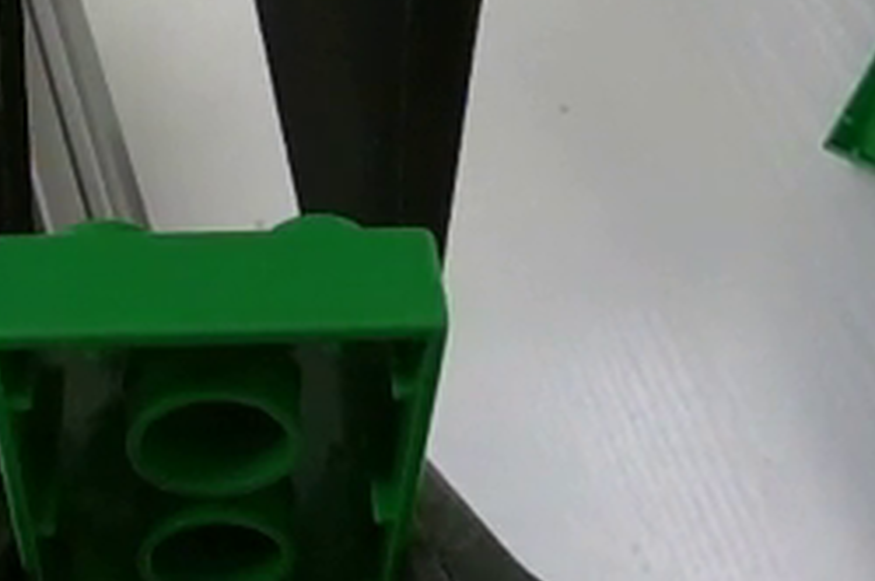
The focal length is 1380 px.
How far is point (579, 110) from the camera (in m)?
0.363
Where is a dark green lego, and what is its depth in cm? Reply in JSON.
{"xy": [211, 397], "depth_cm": 9.8}
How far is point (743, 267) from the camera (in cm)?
32.3
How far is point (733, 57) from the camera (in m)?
0.333
